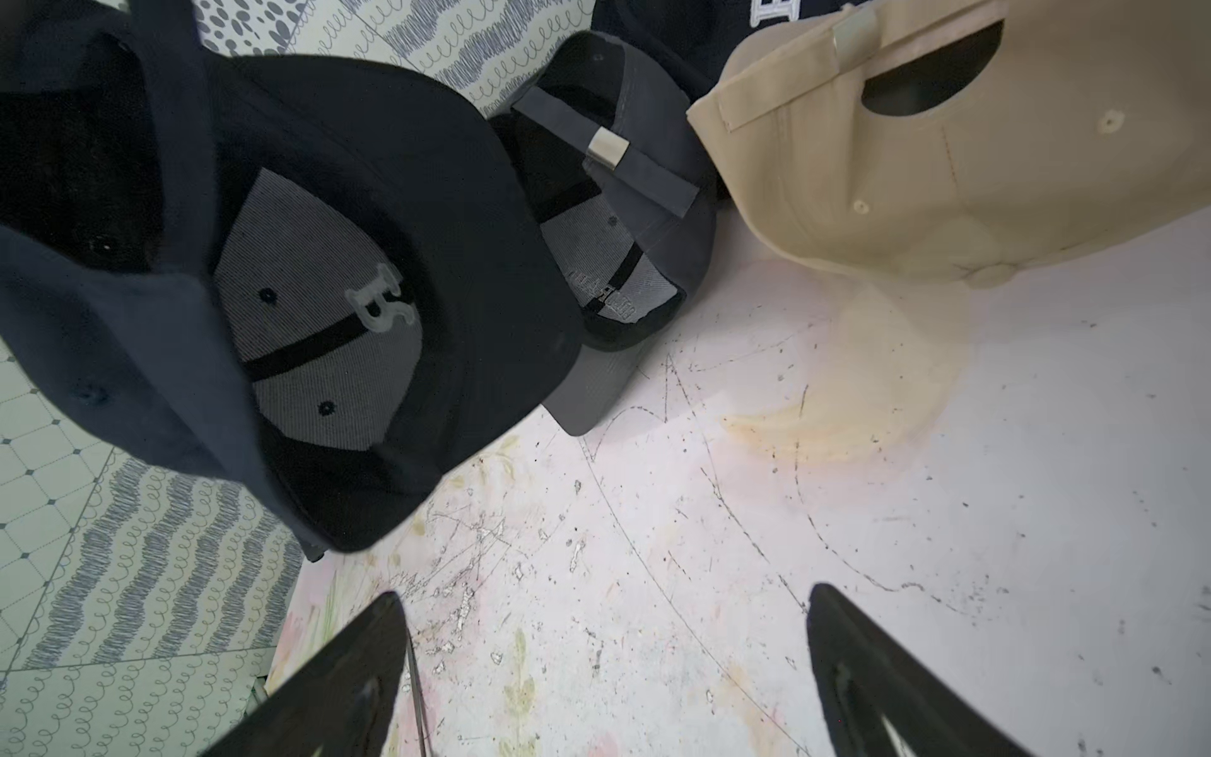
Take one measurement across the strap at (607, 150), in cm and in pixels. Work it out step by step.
Physical size ≈ 12.3 cm
Opposite edges: (524, 94), (690, 205)
Size in the image = √((690 − 524)² + (205 − 94)²) = 200 px
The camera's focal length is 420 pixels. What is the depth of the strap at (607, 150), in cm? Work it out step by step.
Distance from the camera = focal length × physical size / size in the image = 420 × 12.3 / 200 = 25.8 cm
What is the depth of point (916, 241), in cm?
20.7
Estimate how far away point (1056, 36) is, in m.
0.176
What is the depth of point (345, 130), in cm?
18.1
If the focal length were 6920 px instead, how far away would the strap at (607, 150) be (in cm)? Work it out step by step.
Distance from the camera = focal length × physical size / size in the image = 6920 × 12.3 / 200 = 425.6 cm
